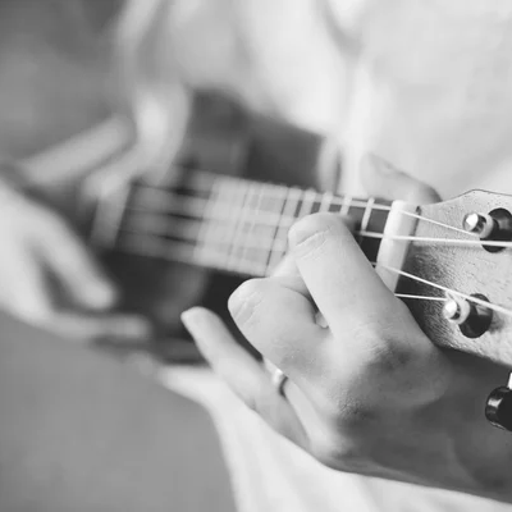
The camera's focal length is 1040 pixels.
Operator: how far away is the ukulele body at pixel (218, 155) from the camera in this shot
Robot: approx. 58.7 centimetres
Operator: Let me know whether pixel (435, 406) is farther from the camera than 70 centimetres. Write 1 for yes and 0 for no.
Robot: 0
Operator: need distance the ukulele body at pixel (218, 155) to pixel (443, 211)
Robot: approx. 24.0 centimetres
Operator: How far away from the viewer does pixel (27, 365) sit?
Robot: approx. 74.4 centimetres
